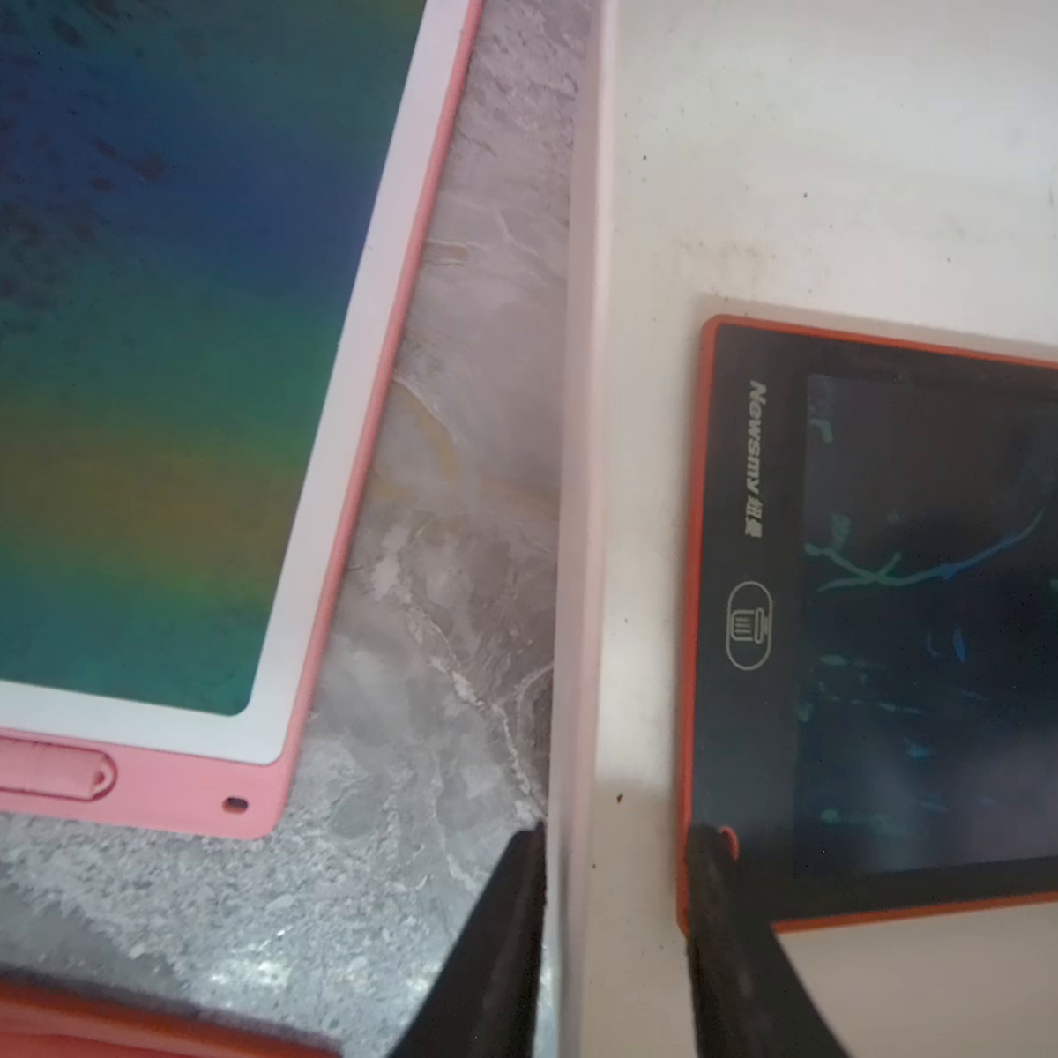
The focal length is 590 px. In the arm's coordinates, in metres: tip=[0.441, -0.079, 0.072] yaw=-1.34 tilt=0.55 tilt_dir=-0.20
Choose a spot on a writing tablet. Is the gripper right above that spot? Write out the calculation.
Writing tablet: at (1008, 560)
Where the gripper would land: (561, 739)
Gap right in the picture ≈ 0.124 m
Gap up in the picture ≈ 0.041 m
Picture right, in the arm's axes = (cos(yaw), sin(yaw)) = (cos(-1.34), sin(-1.34)) = (0.229, -0.973)
Picture up, in the arm's axes = (-sin(yaw), cos(yaw)) = (0.973, 0.229)
Move = gap right * picture right + gap up * picture up = 0.124 * (0.229, -0.973) + 0.041 * (0.973, 0.229) = (0.068, -0.111) m
New position = tip + move = (0.441, -0.079) + (0.068, -0.111) = (0.509, -0.190) m
Length of the move = sqrt(0.068^2 + (-0.111)^2) = 0.130 m
Lined up (within 0.02 m)? 0.130 >= 0.02, so no
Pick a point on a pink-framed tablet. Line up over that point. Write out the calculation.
Pink-framed tablet: at (108, 211)
Where the gripper would land: (561, 739)
Gap right in the picture ≈ -0.097 m
Gap up in the picture ≈ 0.113 m
Picture right, in the arm's axes = (cos(yaw), sin(yaw)) = (cos(-1.34), sin(-1.34)) = (0.229, -0.973)
Picture up, in the arm's axes = (-sin(yaw), cos(yaw)) = (0.973, 0.229)
Move = gap right * picture right + gap up * picture up = -0.097 * (0.229, -0.973) + 0.113 * (0.973, 0.229) = (0.088, 0.120) m
New position = tip + move = (0.441, -0.079) + (0.088, 0.120) = (0.529, 0.041) m
Length of the move = sqrt(0.088^2 + 0.120^2) = 0.149 m
Already lined up (within 0.02 m)? 0.149 >= 0.02, so no
